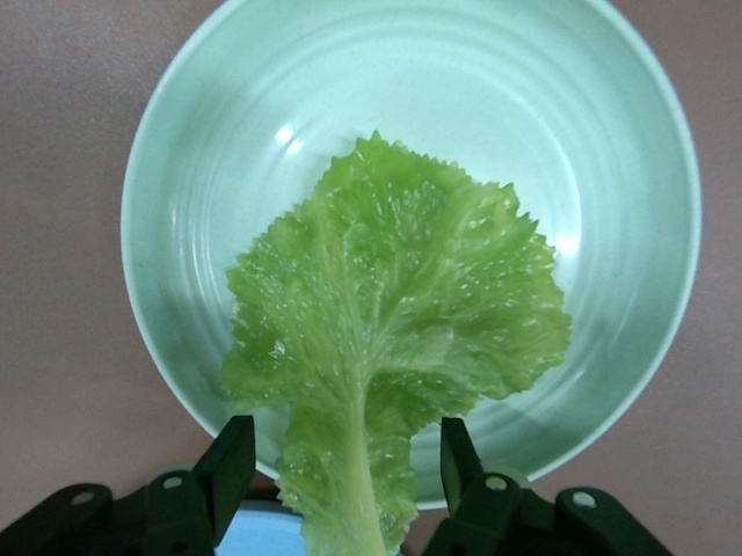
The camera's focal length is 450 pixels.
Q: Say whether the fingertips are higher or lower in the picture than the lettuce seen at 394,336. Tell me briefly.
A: In the picture, the fingertips appear lower than the lettuce seen at 394,336.
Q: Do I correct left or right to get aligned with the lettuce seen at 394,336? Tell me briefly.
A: Pretty sure it's right.
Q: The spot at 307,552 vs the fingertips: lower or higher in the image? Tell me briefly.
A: The spot at 307,552 is lower in the image.
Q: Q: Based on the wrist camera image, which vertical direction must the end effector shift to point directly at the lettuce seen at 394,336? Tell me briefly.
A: That's a move up.
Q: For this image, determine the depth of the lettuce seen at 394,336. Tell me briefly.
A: Somewhere near 6.0 inches.
